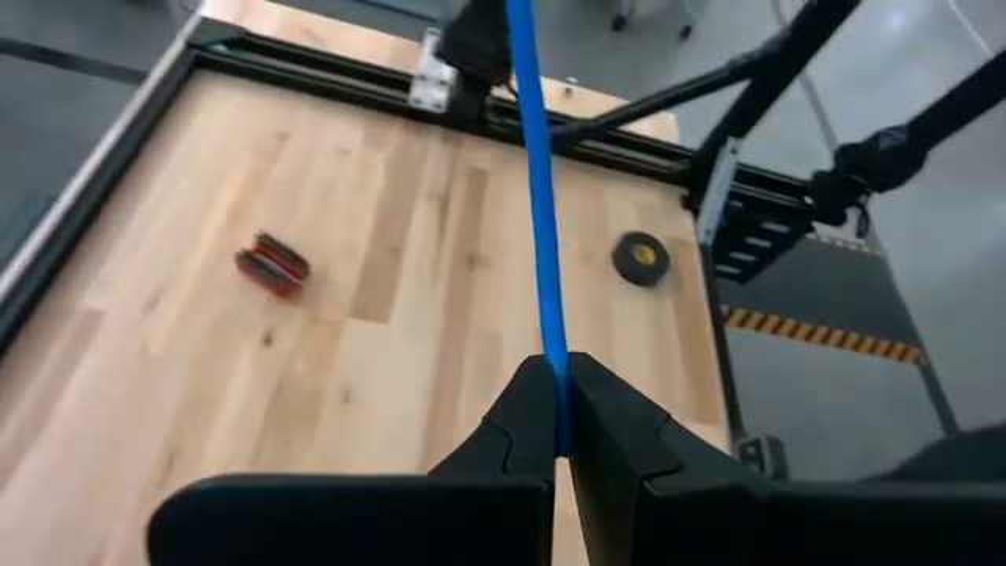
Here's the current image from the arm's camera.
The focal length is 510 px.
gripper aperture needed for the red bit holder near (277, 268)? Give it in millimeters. 66 millimeters
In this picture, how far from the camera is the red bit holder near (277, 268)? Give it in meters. 0.533 meters
